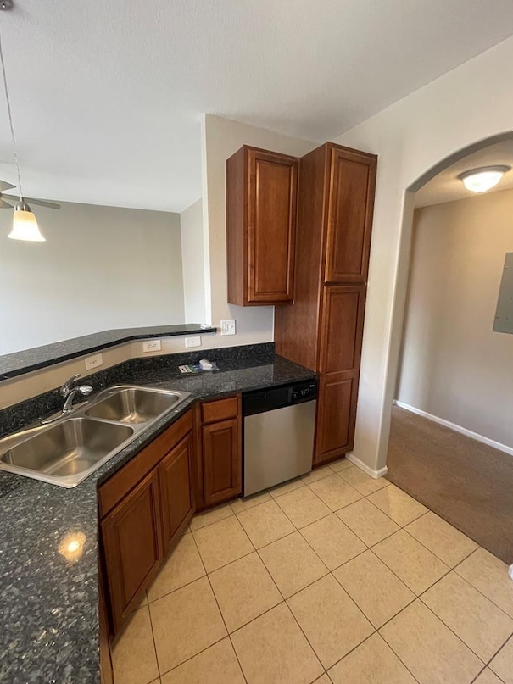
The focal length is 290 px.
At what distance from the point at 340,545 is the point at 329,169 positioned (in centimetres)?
236

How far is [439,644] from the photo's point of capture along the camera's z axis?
131 centimetres

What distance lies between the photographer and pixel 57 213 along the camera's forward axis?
3.93m

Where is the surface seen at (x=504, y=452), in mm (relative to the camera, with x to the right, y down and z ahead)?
(2369, 1051, 2778)

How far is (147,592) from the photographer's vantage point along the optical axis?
1.51m

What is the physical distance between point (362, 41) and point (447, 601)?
9.23 feet

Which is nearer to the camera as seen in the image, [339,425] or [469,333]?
[339,425]

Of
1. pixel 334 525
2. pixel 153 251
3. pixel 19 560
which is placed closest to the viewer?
pixel 19 560

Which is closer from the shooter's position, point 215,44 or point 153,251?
point 215,44

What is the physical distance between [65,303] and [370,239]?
4.15 m

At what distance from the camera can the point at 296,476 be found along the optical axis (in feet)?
7.43

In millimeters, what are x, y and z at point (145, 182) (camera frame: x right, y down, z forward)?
(-1309, -1884, 3344)

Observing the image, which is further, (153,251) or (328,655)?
(153,251)

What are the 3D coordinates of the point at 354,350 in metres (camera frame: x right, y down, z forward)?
(0.77, 0.06, 2.25)

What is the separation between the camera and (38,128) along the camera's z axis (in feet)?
6.99

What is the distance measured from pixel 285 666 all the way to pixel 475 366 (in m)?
2.98

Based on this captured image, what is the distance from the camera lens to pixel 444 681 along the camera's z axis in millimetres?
1198

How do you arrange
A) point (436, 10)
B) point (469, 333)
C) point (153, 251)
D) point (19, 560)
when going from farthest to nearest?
point (153, 251), point (469, 333), point (436, 10), point (19, 560)

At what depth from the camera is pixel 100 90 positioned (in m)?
1.70

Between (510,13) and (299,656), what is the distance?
2953 millimetres

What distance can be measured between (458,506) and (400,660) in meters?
1.19

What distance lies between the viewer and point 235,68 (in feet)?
5.04

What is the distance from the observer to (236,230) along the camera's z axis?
2.04 meters
